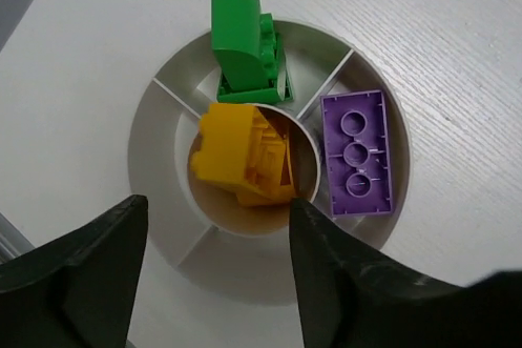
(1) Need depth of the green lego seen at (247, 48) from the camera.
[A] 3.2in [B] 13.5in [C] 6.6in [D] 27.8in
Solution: C
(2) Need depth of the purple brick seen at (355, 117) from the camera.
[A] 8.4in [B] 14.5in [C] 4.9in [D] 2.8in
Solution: A
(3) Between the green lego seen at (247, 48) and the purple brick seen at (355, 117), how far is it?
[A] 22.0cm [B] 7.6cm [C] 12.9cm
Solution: B
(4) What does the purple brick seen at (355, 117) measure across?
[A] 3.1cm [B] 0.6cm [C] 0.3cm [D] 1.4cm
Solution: A
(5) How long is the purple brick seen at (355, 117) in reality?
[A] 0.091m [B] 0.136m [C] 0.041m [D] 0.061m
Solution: D
